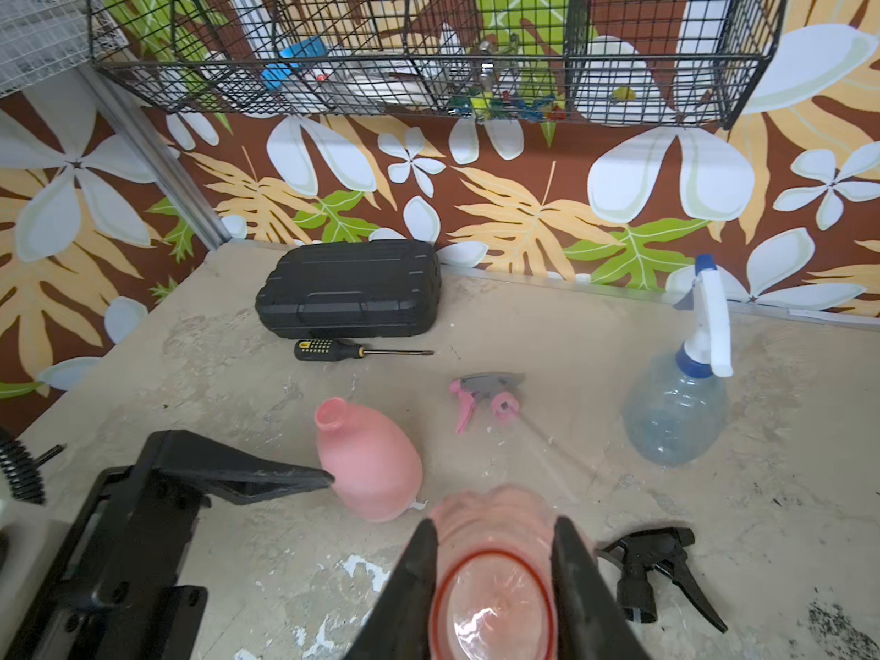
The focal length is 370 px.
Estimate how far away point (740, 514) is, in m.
0.357
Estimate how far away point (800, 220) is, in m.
0.434
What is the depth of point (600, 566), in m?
0.342
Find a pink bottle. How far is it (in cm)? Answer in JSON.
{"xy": [368, 457], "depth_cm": 32.5}
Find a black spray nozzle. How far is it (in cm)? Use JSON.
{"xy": [636, 565], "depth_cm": 32.4}
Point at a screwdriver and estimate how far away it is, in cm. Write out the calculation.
Pixel: (359, 349)
Opposite edges: (293, 349), (433, 354)
Apparent size = √((433 - 293)² + (354 - 349)²) = 140 px
True size ≈ 19.0 cm
Depth = focal length · true size / apparent size = 370 · 19.0 / 140 = 50.2 cm
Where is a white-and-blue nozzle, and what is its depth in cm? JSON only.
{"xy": [708, 321], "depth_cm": 28.1}
